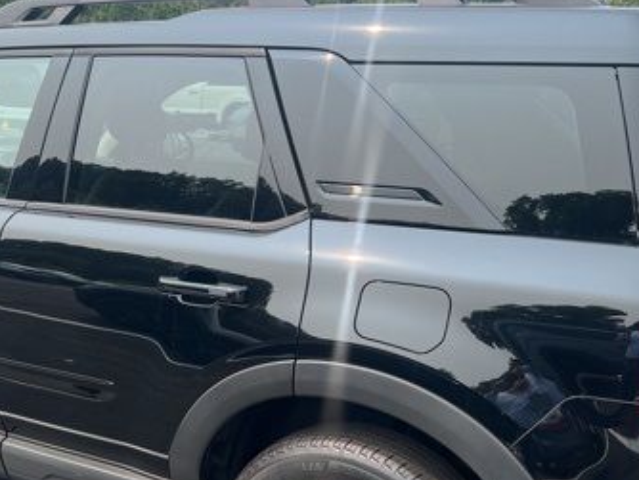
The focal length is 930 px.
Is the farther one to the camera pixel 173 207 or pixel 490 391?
pixel 173 207

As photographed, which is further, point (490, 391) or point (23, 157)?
point (23, 157)

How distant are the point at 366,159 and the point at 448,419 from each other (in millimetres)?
695

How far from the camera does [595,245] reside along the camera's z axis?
219 cm

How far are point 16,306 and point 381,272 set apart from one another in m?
1.20

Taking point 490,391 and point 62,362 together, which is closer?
point 490,391

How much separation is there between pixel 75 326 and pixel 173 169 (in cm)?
55

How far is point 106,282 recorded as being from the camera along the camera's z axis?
264 centimetres

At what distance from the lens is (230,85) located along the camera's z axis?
2.66m

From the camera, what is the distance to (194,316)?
2515mm

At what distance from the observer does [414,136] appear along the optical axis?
2.39 m

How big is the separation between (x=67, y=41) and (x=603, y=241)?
5.76ft

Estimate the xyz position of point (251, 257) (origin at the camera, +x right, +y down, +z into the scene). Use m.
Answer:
(-0.18, 0.05, 2.47)

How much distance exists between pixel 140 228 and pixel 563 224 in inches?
46.0

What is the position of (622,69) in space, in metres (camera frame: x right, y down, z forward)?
(0.68, -0.38, 2.20)

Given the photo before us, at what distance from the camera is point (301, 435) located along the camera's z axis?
2485 mm

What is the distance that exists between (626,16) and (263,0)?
1079 millimetres

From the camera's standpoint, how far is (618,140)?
218cm

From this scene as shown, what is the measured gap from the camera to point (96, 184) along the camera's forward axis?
9.20 feet

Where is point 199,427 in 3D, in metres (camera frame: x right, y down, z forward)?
(-0.33, 0.52, 2.55)

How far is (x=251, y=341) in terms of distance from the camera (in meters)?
2.44
